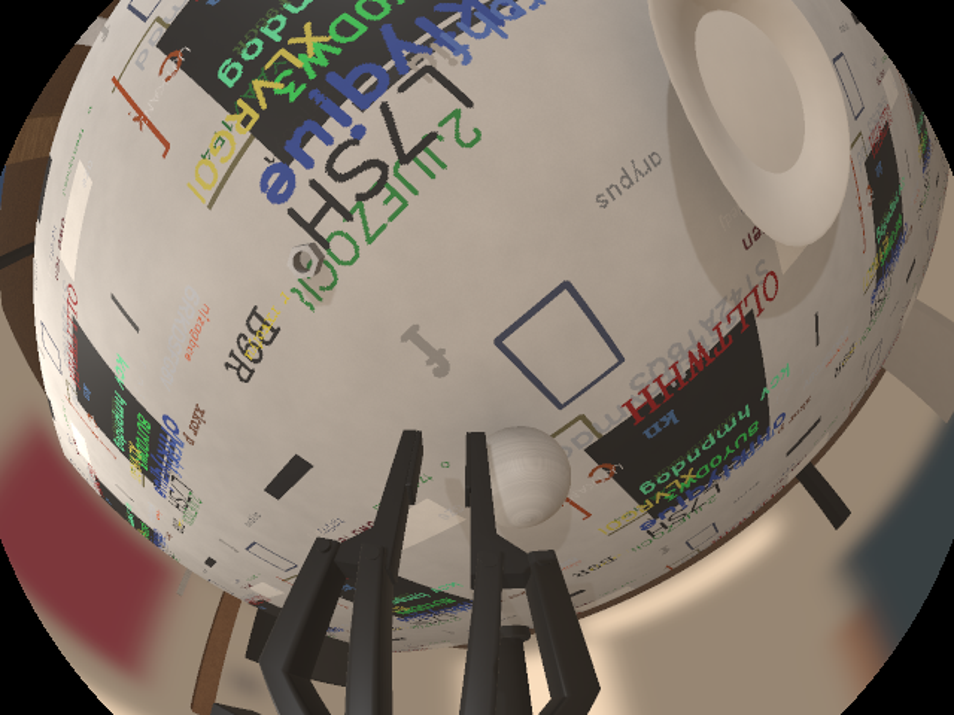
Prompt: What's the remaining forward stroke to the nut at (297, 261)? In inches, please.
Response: 0.7 inches

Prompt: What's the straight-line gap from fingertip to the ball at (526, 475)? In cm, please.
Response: 3.7 centimeters

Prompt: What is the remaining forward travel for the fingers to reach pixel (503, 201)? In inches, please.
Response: 1.0 inches

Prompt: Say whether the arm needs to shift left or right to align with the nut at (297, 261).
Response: left

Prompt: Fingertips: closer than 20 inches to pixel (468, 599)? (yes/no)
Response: yes

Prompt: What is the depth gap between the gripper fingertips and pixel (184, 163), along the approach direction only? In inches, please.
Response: 0.7 inches

